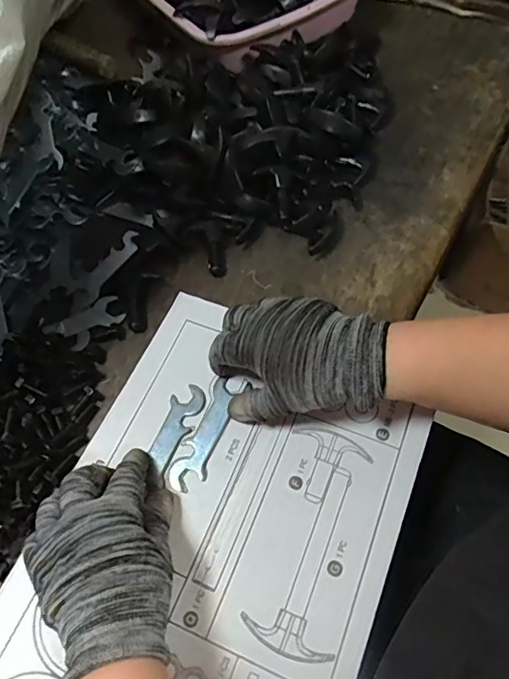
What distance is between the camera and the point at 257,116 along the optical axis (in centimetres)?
50.1

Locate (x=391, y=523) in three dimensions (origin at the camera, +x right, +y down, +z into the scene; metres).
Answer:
(0.092, 0.124, 0.357)

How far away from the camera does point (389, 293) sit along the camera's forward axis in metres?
0.45

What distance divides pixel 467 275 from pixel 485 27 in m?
0.67

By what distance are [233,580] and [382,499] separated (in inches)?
4.46

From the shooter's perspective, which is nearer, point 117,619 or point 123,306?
point 117,619

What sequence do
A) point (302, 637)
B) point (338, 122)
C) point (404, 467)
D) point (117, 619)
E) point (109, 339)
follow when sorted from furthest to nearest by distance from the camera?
point (338, 122) > point (109, 339) > point (404, 467) > point (302, 637) > point (117, 619)

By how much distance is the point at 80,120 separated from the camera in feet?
1.76

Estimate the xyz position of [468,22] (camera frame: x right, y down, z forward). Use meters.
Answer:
(0.264, -0.391, 0.654)

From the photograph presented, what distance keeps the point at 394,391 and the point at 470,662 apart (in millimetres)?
156

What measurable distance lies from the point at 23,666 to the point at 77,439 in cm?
14.6

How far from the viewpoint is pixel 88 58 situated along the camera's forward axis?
603 mm

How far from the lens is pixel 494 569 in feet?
0.84

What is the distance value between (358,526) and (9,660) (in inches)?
9.26

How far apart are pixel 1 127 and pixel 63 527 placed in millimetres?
263

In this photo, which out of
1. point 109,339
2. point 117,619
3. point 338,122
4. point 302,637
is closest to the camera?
point 117,619

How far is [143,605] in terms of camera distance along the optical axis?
0.936 ft

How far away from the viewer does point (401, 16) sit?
0.66 metres

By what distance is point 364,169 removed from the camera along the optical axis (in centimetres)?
51.8

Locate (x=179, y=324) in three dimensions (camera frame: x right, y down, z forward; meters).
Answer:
(-0.062, -0.012, 0.444)

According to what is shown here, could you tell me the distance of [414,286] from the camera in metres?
0.46

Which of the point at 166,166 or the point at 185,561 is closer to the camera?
the point at 185,561

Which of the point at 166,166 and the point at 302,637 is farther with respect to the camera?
the point at 166,166
